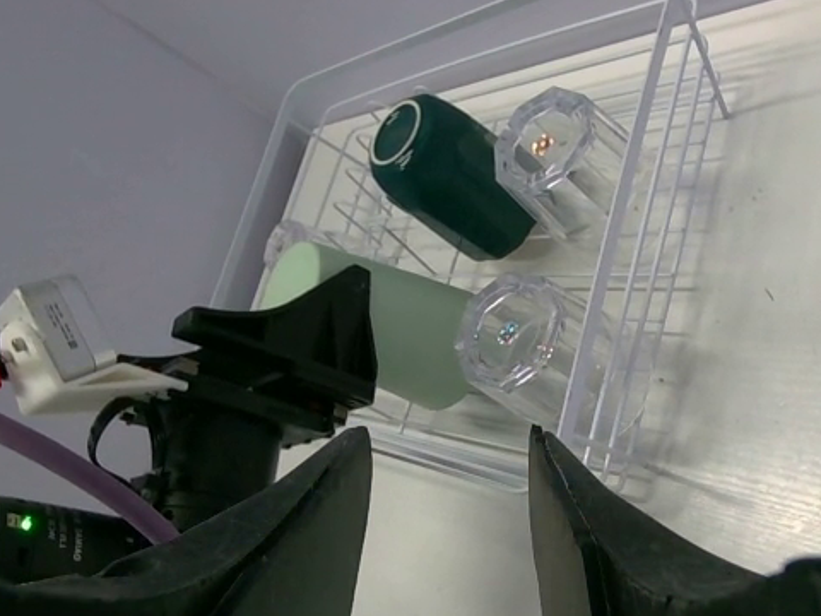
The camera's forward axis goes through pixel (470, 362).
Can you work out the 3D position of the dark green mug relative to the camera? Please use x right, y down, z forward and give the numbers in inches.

-0.9, -5.2, 16.6

